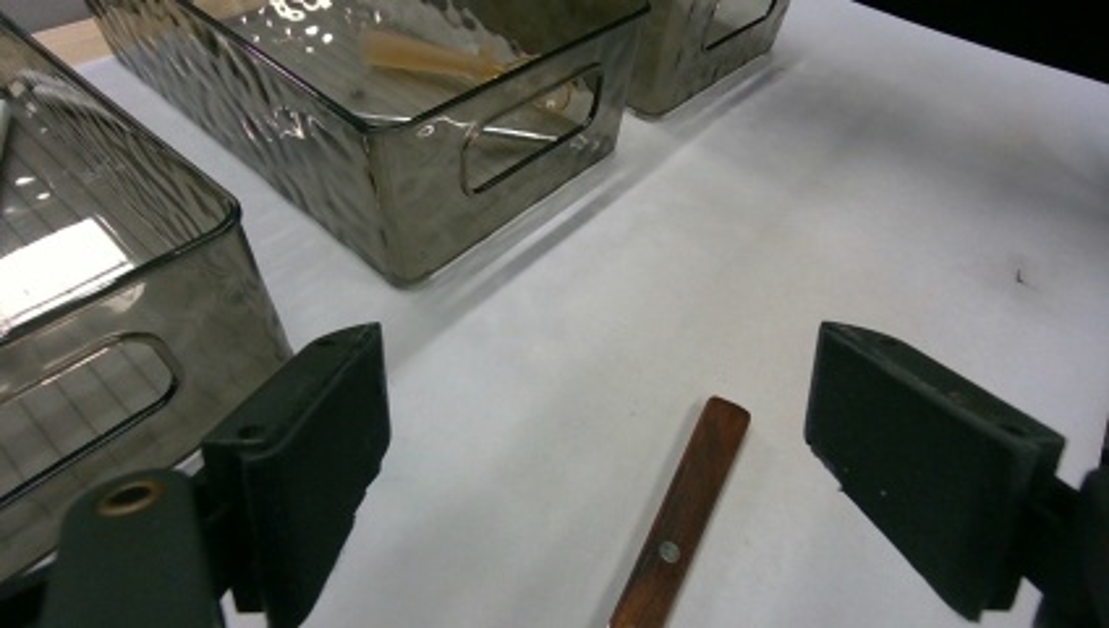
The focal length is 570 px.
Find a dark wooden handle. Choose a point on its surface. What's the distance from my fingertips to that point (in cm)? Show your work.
Where the fingertips would meet: pixel (602, 352), depth ≈ 11.4 cm
Dark wooden handle: pixel (683, 516), depth ≈ 17.7 cm
Ahead = object depth − fingertip depth = 17.7 − 11.4 = 6.3 cm
Right of the fingertips ≈ 3.1 cm
Down from the fingertips ≈ 5.6 cm
Straight-line distance = √(ahead² + right² + down²) = √(6.3² + 3.1² + 5.6²) = 9.0 cm
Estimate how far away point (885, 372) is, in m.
0.080
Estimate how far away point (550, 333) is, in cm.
22.8
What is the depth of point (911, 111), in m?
0.369
